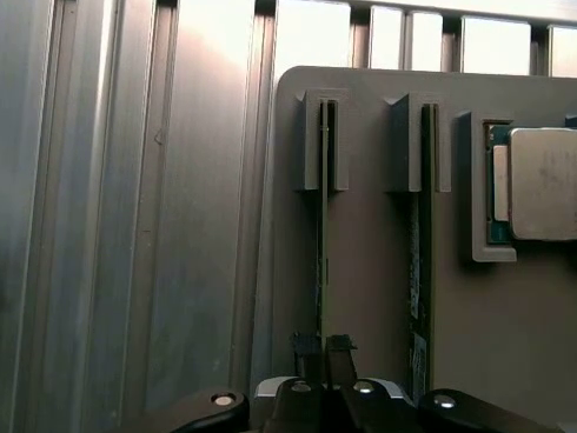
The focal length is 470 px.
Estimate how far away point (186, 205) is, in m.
0.184
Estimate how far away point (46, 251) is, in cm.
17.9
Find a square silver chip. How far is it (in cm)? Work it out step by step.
Location: (556, 173)
Endpoints: (556, 128), (556, 240)
Size in pixels = 240 - 128 = 112 px
True size ≈ 4.2 cm
Distance = focal length · true size / size in pixels = 470 · 4.2 / 112 = 17.6 cm
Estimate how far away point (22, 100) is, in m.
0.181
